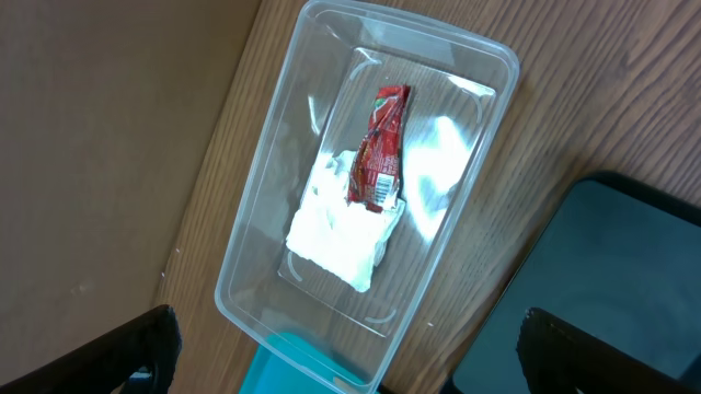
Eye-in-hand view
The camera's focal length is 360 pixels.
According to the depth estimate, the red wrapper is 35.5 centimeters from the camera.
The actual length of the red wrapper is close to 12.9 centimeters.
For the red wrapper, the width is 4.1 centimeters.
